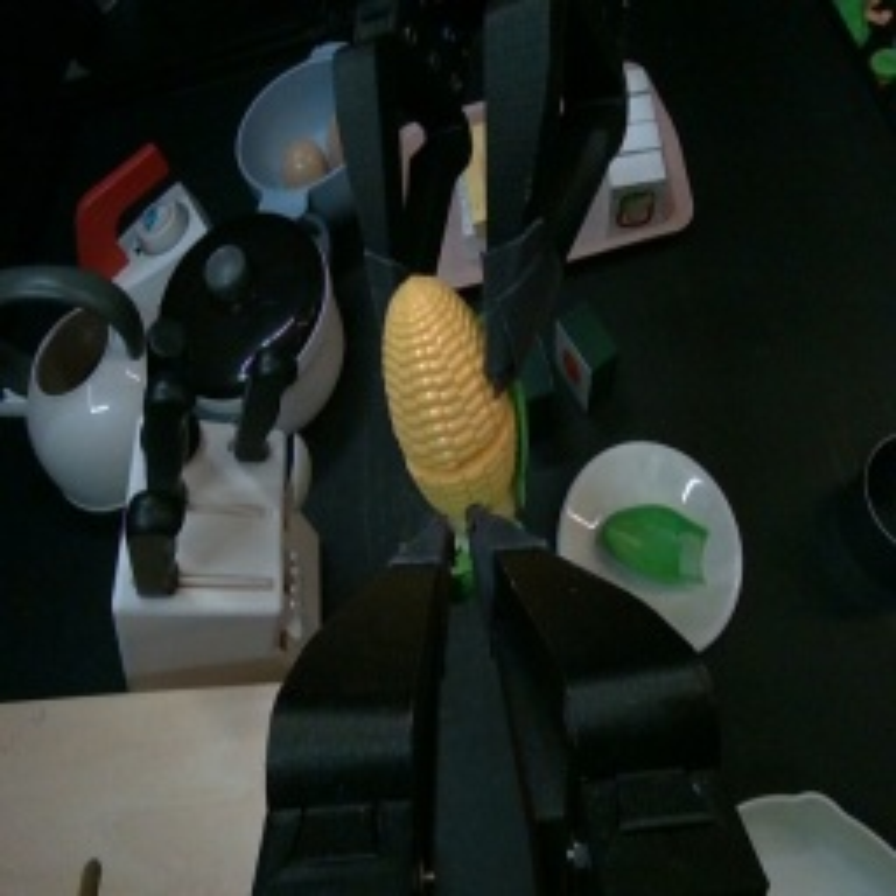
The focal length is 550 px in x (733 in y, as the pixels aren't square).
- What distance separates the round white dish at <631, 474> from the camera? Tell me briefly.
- 32.7 cm.
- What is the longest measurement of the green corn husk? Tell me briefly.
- 5.7 cm, roughly.
